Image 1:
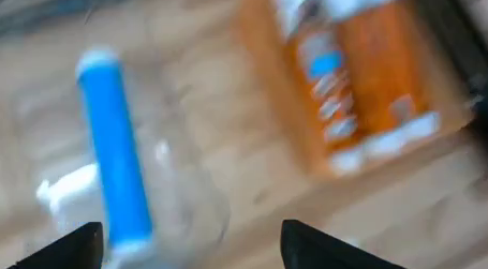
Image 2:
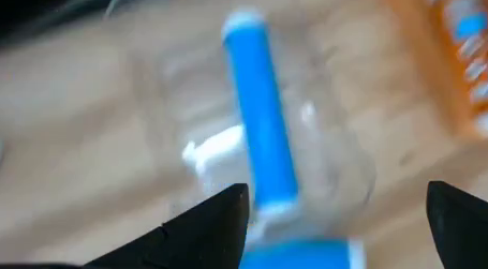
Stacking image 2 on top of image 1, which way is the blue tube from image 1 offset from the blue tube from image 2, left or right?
left
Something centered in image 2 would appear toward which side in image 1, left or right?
left
